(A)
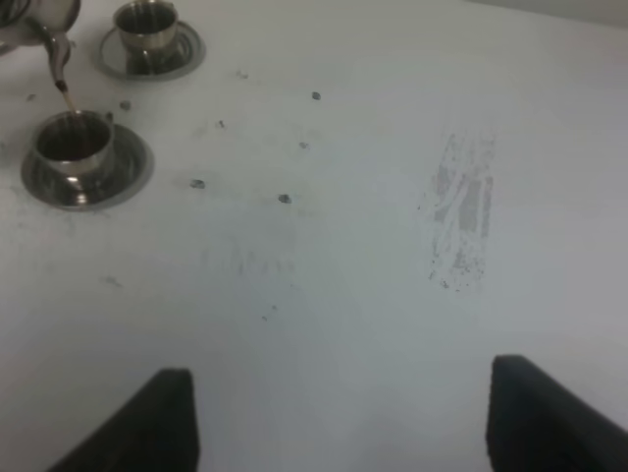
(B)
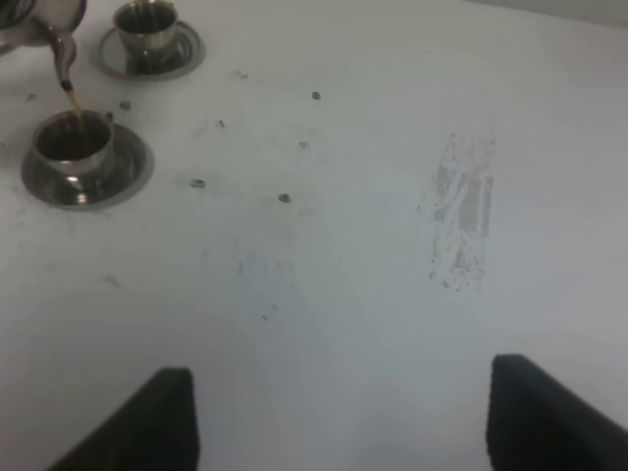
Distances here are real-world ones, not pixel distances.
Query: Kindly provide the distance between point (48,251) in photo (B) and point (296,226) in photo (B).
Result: 6.3 inches
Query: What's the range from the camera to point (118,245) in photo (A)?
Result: 15.2 inches
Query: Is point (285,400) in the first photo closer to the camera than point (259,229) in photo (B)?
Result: yes
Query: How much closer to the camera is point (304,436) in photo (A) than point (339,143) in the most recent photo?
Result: 5.5 inches
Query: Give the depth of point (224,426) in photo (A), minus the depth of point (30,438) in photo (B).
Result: 8.8 inches
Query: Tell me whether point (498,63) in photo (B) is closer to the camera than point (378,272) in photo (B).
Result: no
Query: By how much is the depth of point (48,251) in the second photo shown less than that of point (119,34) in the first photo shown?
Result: 5.5 inches
